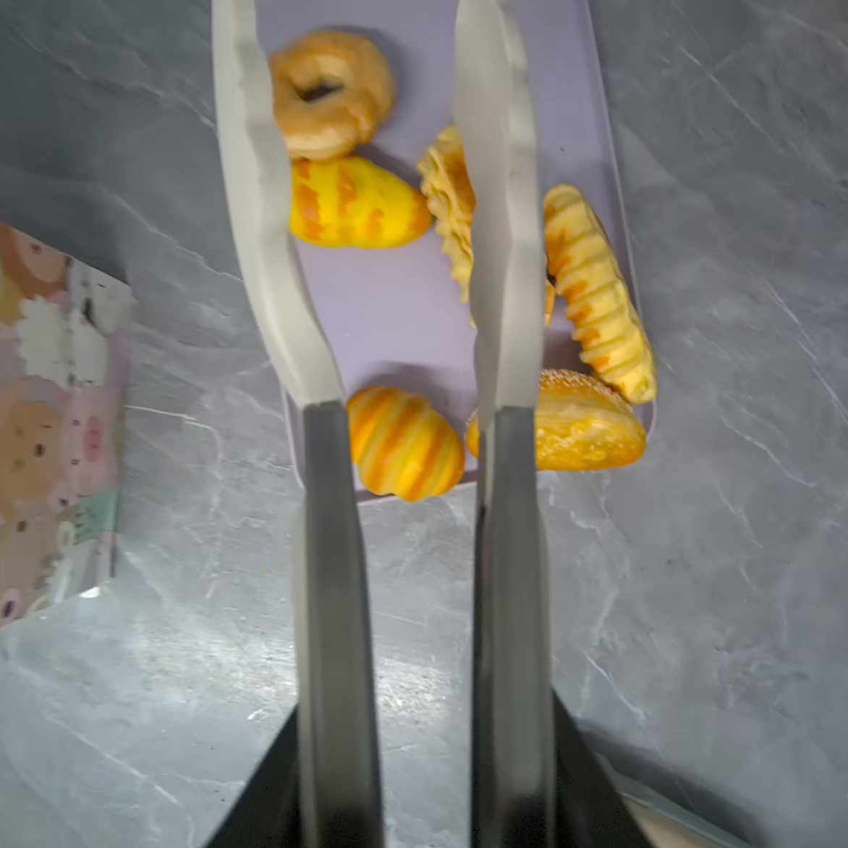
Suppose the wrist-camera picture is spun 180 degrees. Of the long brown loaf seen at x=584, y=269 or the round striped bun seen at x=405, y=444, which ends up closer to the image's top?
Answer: The round striped bun.
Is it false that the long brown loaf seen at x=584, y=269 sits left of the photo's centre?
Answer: Yes.
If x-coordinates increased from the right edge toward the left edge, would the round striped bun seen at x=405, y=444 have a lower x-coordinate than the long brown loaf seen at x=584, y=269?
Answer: No.
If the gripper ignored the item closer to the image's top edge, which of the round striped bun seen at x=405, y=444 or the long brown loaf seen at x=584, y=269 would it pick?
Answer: The round striped bun.
